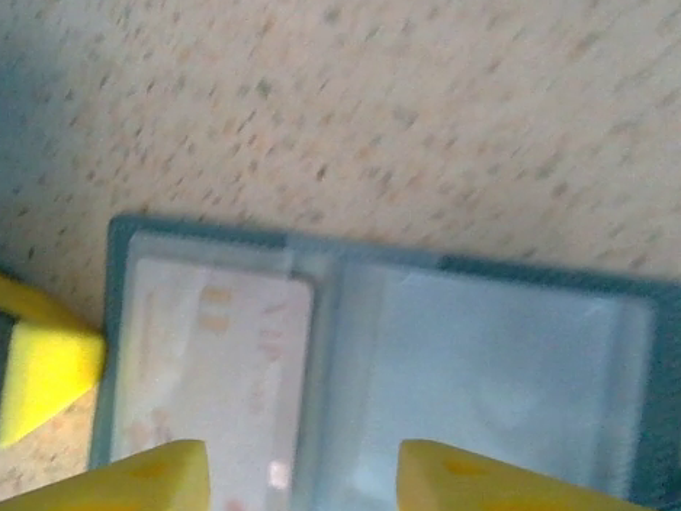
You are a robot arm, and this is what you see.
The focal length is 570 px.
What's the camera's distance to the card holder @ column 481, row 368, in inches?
5.7 inches

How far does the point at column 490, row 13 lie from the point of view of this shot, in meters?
0.142 meters

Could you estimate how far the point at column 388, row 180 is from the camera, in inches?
5.9 inches

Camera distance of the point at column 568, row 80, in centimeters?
13.9 centimeters

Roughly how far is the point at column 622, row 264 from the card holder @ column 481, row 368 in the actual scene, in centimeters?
4.1 centimeters

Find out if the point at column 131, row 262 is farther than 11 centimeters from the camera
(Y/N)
Y

